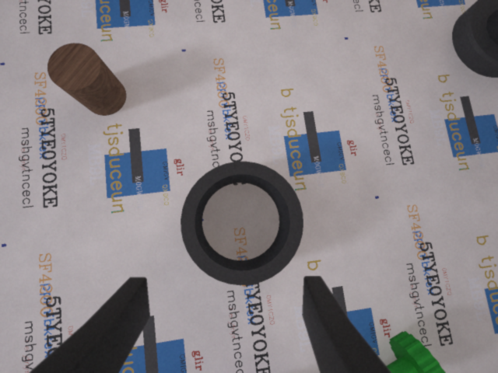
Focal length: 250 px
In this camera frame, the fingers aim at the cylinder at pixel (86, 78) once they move up.
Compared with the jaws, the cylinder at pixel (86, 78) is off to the left.
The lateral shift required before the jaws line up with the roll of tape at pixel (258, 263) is 18 mm right.
